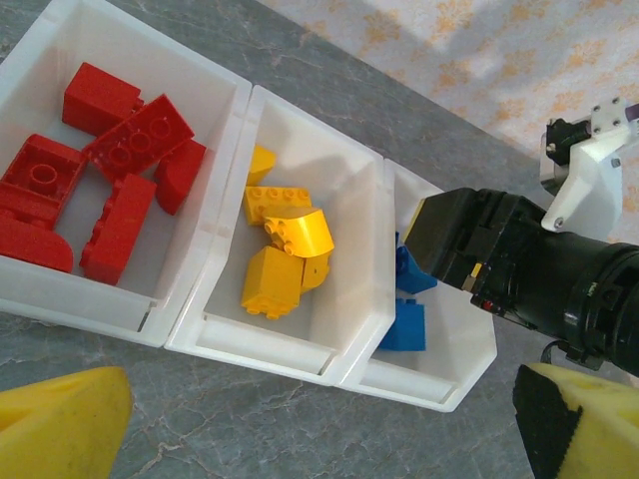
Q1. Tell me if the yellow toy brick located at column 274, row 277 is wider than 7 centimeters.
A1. No

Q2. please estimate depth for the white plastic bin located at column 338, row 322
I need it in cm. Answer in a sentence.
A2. In this image, the depth of the white plastic bin located at column 338, row 322 is roughly 28.2 centimeters.

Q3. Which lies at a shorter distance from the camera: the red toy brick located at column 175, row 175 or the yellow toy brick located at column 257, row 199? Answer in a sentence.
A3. Looking at the red toy brick located at column 175, row 175 and the yellow toy brick located at column 257, row 199, the camera sits closer to the red toy brick.

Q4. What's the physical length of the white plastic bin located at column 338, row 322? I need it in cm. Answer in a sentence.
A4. From one end to the other, the white plastic bin located at column 338, row 322 is roughly 18.3 centimeters.

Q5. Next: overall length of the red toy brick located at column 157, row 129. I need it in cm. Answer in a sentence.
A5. Taking its longest dimension, the red toy brick located at column 157, row 129 measures about 6.2 centimeters.

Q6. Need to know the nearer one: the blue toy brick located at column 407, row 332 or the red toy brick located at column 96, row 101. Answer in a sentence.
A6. Checking the blue toy brick located at column 407, row 332 against the red toy brick located at column 96, row 101, the one with less depth is the red toy brick.

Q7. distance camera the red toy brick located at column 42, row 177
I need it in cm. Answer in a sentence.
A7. Measured from the camera, the red toy brick located at column 42, row 177 is 23.2 centimeters away.

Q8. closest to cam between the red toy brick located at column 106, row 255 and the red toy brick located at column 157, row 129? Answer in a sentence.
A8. Comparing how far the red toy brick located at column 106, row 255 and the red toy brick located at column 157, row 129 are from the camera, the nearer is the red toy brick located at column 106, row 255.

